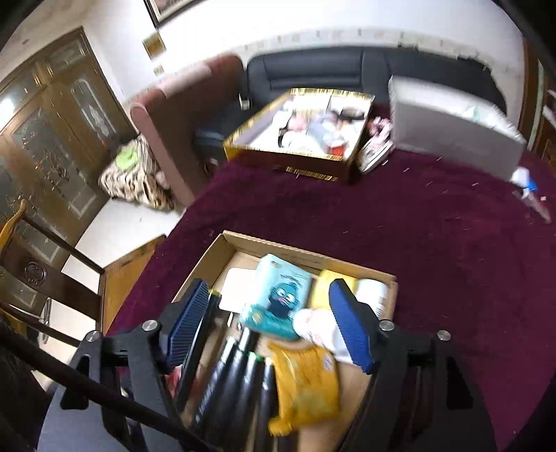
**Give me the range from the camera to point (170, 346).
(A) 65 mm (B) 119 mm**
A

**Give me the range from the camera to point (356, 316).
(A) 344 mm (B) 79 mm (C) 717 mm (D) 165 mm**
B

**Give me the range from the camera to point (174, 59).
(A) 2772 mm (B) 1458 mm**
B

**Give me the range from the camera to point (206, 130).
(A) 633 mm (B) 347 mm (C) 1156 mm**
C

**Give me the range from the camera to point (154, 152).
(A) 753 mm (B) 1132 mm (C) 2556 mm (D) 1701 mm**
B

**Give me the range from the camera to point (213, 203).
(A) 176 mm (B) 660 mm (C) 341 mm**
C

